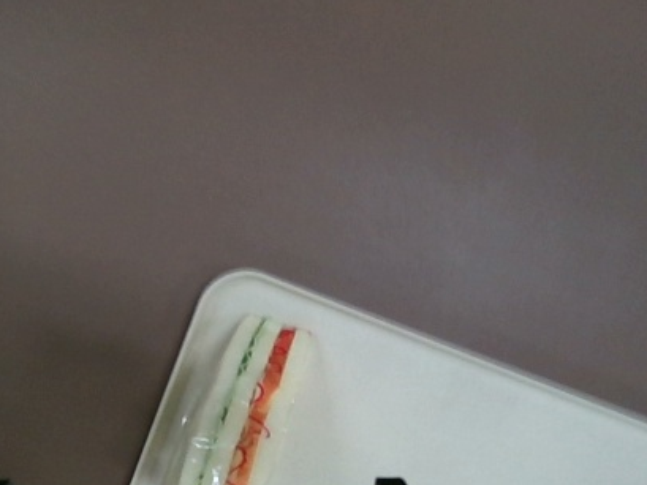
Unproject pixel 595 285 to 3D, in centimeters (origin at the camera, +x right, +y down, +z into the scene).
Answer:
(18.6, 3.0, 43.6)

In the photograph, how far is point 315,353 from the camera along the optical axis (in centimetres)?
42.2

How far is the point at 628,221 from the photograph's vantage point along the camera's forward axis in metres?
0.439

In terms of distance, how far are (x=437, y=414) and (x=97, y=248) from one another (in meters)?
0.263

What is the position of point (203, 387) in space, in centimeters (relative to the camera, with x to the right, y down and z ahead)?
(-8.4, 10.1, 41.6)

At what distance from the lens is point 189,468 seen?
40.0 centimetres

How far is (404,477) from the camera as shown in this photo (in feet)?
1.391

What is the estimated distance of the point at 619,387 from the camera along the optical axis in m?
0.436

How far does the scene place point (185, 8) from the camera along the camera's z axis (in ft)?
1.382

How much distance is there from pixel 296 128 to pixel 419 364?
183 mm

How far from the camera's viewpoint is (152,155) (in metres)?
0.418

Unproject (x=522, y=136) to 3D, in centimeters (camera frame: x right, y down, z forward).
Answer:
(13.5, -7.1, 43.5)

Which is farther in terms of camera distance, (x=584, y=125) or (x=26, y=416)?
(x=584, y=125)

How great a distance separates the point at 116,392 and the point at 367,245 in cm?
20.4

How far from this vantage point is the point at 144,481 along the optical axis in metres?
0.413

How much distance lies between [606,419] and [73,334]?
376mm

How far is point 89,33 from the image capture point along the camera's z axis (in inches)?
16.41

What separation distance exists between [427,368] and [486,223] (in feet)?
0.353

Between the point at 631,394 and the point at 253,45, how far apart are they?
1.166 feet
